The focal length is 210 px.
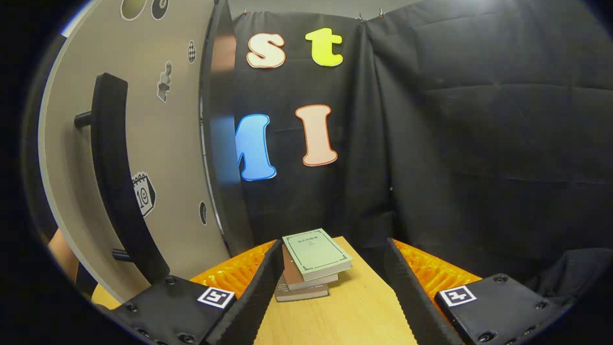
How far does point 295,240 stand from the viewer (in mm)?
689

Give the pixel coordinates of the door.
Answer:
[110, 133]

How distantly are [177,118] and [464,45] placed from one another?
0.917 meters

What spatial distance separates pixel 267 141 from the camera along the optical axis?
0.800 meters

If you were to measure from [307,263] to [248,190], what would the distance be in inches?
15.73

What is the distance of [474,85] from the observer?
489mm

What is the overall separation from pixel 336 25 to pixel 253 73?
529mm

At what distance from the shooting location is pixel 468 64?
484 millimetres

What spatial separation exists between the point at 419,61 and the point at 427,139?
1.213 feet

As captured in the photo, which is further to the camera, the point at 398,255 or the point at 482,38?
the point at 482,38

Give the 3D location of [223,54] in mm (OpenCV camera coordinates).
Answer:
(-207, -304, 389)

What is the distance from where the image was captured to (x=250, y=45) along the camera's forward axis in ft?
2.395

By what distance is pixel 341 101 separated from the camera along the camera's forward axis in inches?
33.17

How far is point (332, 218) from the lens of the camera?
903 millimetres

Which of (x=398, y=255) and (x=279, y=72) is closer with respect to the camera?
(x=398, y=255)

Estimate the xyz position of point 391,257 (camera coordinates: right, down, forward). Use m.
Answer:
(0.056, 0.068, 0.124)

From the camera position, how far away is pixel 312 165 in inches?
33.51

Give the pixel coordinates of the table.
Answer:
(332, 335)
